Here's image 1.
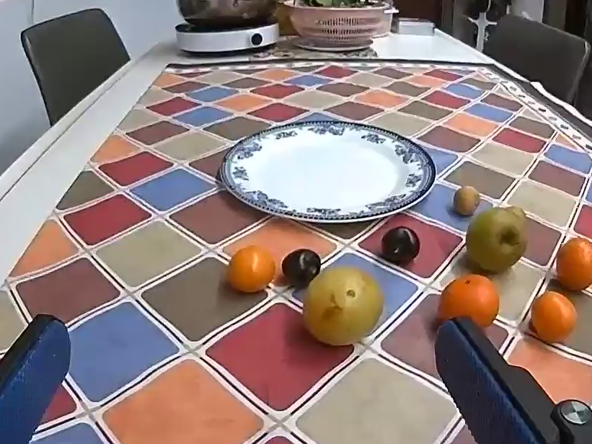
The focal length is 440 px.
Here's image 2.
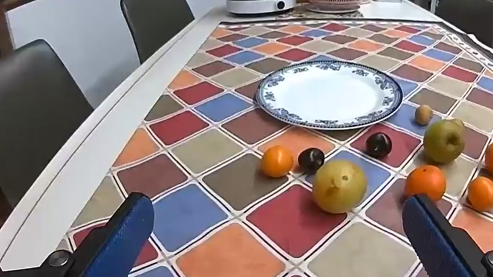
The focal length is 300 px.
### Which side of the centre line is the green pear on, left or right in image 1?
right

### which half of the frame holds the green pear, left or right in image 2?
right

